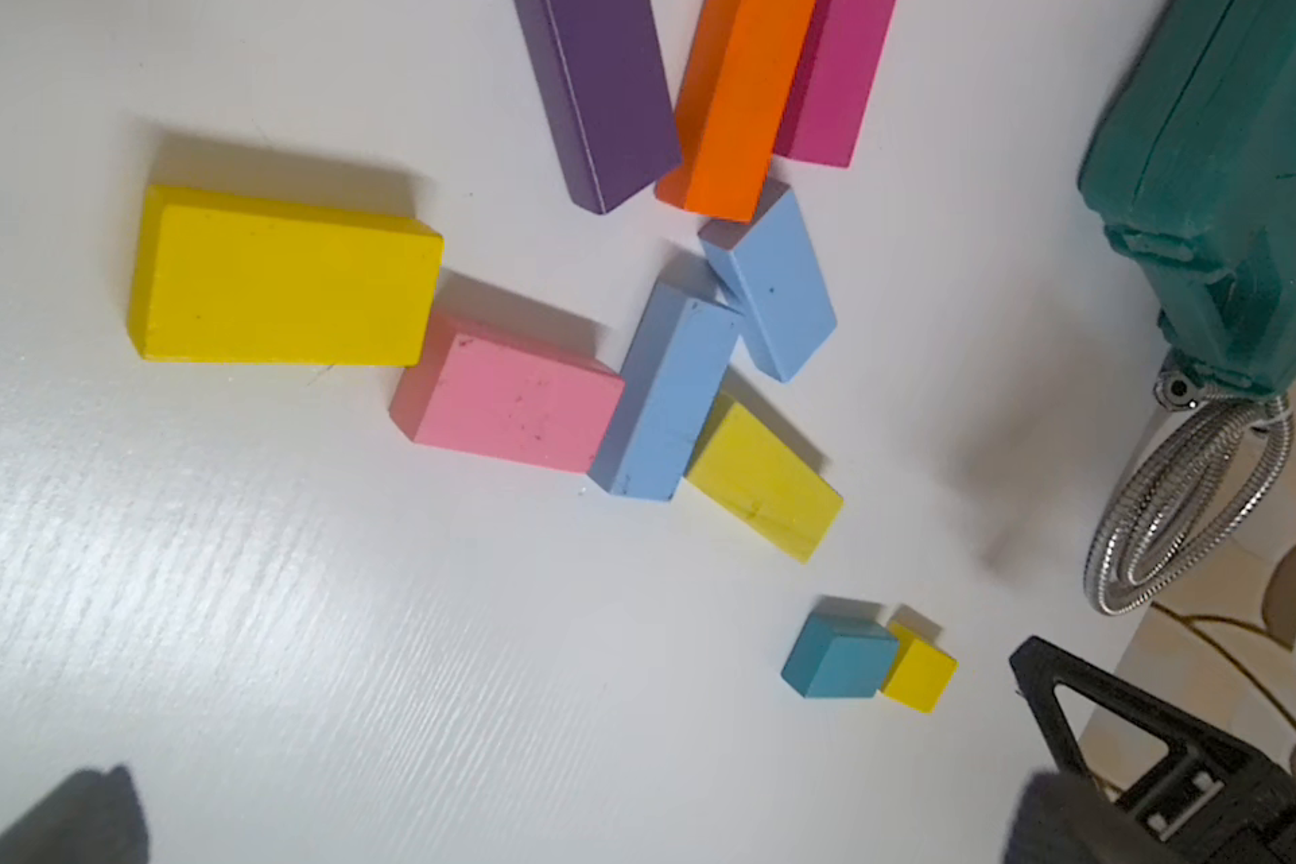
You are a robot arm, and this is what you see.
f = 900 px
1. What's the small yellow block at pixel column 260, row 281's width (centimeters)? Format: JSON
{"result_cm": 3.1}
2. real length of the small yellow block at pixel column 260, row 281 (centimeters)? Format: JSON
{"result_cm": 6.0}
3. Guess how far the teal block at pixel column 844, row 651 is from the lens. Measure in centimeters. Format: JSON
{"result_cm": 38.0}
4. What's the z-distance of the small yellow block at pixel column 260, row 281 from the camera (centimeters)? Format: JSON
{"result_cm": 18.0}
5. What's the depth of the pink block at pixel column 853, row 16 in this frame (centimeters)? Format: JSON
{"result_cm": 25.6}
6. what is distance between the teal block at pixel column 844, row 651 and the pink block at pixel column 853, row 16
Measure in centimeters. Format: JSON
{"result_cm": 24.9}
